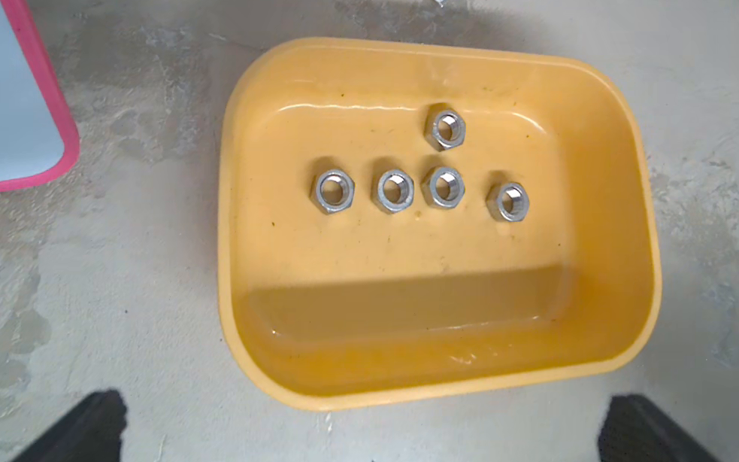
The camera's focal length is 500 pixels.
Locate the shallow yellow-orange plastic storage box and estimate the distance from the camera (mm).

<416, 311>, 314 millimeters

